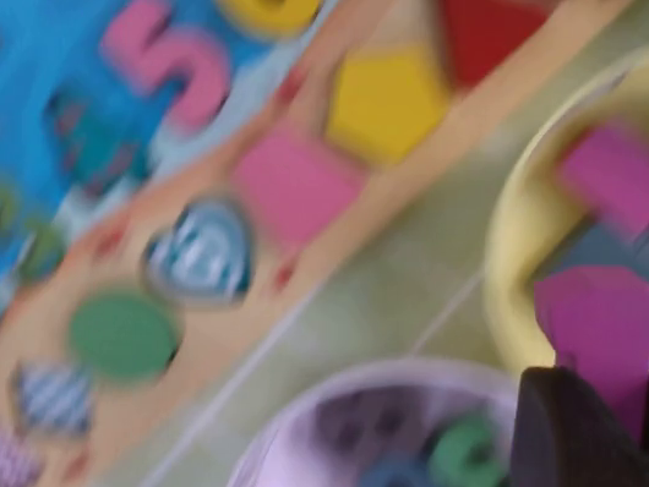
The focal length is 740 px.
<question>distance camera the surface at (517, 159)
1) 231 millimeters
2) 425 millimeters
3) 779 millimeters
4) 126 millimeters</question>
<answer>1) 231 millimeters</answer>
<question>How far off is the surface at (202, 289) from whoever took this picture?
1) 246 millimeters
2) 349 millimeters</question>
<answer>1) 246 millimeters</answer>
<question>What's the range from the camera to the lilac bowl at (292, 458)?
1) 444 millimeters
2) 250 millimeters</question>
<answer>2) 250 millimeters</answer>
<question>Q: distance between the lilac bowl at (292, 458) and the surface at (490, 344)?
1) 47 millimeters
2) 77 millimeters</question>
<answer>2) 77 millimeters</answer>
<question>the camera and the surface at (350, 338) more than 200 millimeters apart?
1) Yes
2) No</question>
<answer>1) Yes</answer>
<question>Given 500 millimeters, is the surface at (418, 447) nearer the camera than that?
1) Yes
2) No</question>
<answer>1) Yes</answer>
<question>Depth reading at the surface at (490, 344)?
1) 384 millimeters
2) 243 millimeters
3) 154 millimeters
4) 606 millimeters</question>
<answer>2) 243 millimeters</answer>
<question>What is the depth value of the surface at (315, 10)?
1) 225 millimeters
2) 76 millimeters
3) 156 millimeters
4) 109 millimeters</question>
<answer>1) 225 millimeters</answer>
